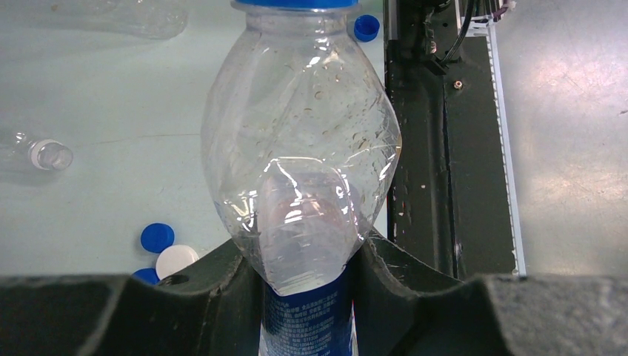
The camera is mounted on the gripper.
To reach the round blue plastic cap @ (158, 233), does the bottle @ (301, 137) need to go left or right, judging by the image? left
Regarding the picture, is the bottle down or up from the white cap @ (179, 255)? up
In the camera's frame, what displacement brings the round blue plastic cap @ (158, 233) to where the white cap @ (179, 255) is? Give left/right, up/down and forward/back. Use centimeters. 2.5 right, 2.0 down, 0.6 back
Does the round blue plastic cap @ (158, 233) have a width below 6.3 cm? yes
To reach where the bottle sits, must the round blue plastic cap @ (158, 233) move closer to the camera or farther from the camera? closer
